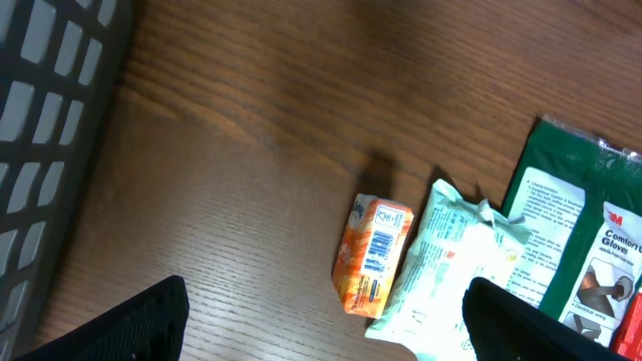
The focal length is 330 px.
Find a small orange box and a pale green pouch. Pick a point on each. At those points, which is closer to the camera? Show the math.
Small orange box: pixel (379, 220), depth ~ 20.3 cm
Pale green pouch: pixel (466, 247), depth ~ 23.4 cm
Compare the depths: 20.3 < 23.4
Closer to the camera: small orange box
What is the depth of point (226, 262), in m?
0.246
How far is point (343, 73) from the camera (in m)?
0.252
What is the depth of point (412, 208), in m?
0.260
